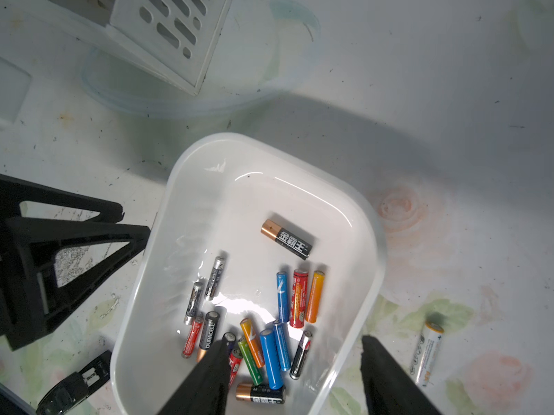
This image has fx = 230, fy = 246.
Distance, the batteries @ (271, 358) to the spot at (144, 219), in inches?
It comes to 7.8 in.
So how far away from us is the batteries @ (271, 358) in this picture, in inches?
About 8.7 in from the camera.
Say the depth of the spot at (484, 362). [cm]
The camera is 18.1 cm from the spot at (484, 362).
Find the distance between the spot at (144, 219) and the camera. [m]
0.274 m, roughly.
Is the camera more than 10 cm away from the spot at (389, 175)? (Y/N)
Y
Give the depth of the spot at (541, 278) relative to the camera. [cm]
Looks like 16.9 cm.
